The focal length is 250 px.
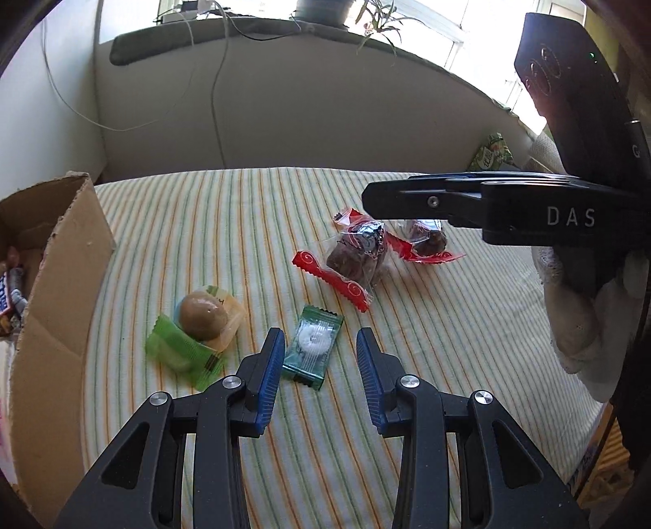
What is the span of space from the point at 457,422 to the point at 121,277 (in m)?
0.20

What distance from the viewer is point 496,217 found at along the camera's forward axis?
63mm

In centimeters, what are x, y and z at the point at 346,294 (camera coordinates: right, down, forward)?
(1.5, 1.4, 14.9)

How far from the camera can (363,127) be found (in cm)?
55.5

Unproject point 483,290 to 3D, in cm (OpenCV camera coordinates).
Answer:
(15.0, 1.8, 19.6)

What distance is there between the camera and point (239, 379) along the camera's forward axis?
0.08 meters

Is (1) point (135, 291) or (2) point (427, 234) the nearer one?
(1) point (135, 291)

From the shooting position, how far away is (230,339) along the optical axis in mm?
121

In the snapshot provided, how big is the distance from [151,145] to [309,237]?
0.51 metres

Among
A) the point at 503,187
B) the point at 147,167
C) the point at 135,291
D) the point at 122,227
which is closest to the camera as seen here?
the point at 503,187

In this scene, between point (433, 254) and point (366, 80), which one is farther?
point (366, 80)

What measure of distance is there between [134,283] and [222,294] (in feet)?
0.22

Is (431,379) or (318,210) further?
(318,210)

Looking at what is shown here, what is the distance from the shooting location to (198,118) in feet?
1.37

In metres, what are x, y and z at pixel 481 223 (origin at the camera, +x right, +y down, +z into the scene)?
(0.052, -0.015, 0.068)

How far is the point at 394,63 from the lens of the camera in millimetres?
425

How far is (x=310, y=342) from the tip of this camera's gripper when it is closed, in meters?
0.008

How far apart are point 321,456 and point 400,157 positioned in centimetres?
74.5

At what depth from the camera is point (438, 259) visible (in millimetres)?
179

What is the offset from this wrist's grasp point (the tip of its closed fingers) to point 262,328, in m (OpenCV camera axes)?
(-0.033, -0.002, 0.007)

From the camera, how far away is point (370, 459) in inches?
3.95

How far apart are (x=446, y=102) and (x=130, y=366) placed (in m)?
0.84

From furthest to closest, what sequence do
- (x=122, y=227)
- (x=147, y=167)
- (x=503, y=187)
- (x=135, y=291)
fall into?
1. (x=147, y=167)
2. (x=122, y=227)
3. (x=135, y=291)
4. (x=503, y=187)

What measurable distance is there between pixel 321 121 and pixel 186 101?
311 mm

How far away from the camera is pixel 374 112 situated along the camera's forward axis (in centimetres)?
52.8

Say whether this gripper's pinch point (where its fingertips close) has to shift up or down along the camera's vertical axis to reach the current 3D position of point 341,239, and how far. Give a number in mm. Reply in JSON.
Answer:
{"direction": "up", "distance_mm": 54}

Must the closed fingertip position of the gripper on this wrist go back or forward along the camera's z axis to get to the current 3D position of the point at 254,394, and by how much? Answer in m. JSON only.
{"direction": "back", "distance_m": 0.058}
